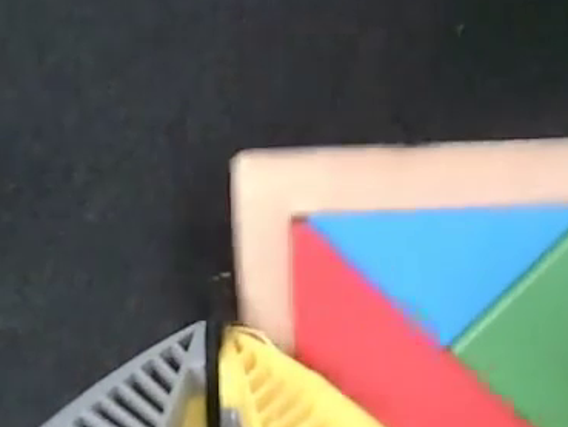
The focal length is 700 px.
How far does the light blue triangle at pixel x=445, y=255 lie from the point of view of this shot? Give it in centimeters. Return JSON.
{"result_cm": 12.3}

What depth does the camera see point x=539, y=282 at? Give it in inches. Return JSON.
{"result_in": 4.9}

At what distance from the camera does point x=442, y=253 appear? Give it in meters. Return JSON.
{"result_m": 0.123}

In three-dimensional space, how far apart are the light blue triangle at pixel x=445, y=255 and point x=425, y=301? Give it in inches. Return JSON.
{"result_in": 0.4}

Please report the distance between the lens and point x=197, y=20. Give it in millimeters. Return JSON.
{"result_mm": 113}

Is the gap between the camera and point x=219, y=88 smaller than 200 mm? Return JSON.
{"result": true}

